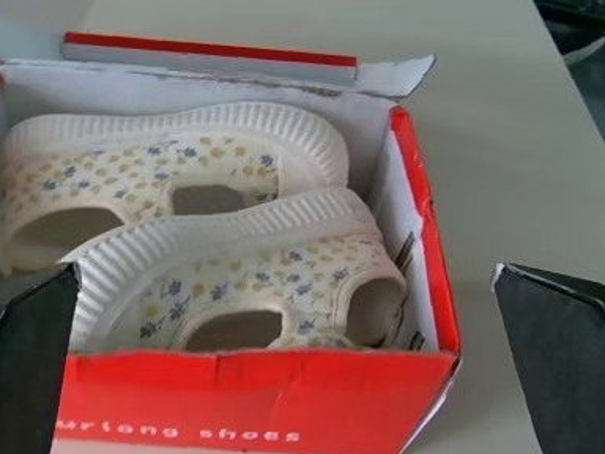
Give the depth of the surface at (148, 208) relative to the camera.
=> roughly 0.255 m
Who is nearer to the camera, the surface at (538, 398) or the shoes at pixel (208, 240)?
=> the surface at (538, 398)
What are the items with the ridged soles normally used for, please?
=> Wearing on the feet
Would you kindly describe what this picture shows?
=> A pair of floral shoes lies in an open red and white box on a pale surface, with dark gripper fingers at the lower edges of the view.
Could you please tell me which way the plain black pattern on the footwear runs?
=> The footwear isn't plain black; it is cream with a small floral pattern.
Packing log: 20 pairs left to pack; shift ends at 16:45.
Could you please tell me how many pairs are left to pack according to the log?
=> 20 pairs
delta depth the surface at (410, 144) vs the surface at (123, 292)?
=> roughly 0.071 m
